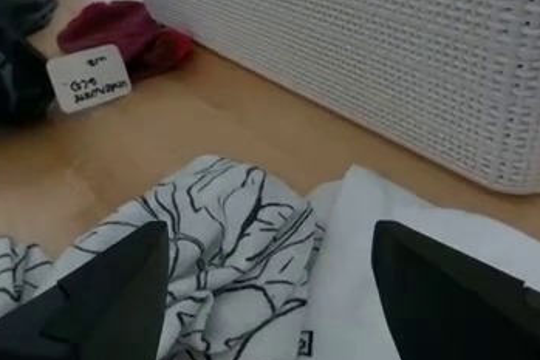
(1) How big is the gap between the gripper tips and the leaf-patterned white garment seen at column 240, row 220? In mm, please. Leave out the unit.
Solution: 63
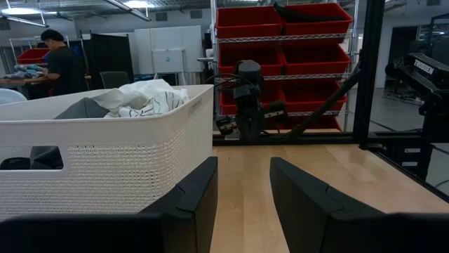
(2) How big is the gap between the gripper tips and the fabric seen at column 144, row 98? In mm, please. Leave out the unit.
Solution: 299
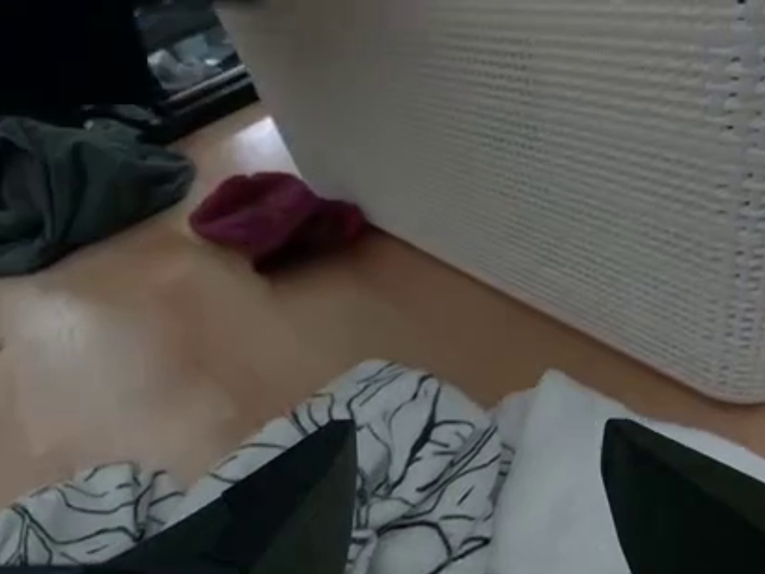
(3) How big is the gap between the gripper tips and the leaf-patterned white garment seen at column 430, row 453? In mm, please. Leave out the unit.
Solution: 59
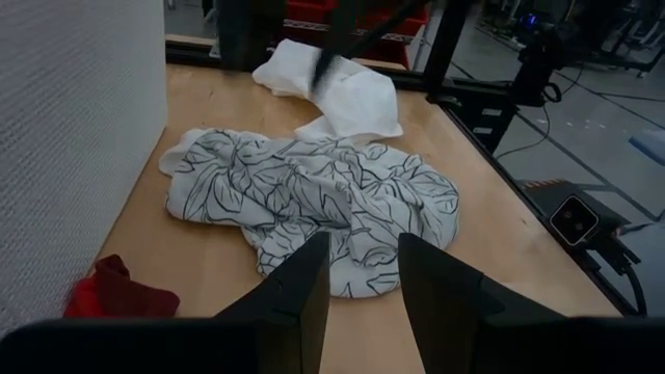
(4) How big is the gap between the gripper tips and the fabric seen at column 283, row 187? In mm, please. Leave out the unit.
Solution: 212
